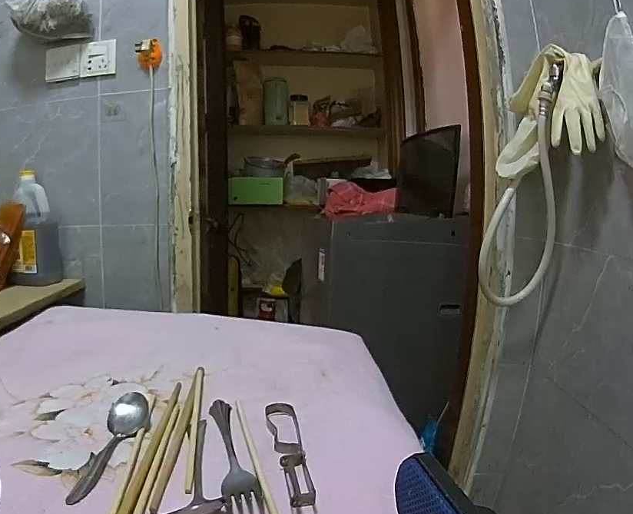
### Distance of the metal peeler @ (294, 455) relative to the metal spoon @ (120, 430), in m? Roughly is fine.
Around 0.14 metres

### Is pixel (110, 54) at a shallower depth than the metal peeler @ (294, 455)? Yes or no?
No

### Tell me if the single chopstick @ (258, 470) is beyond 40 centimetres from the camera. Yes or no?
No

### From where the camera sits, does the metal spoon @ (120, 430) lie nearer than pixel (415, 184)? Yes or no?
Yes

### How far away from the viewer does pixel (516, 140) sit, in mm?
Around 920 millimetres

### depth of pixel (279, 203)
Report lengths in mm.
Around 2162 millimetres

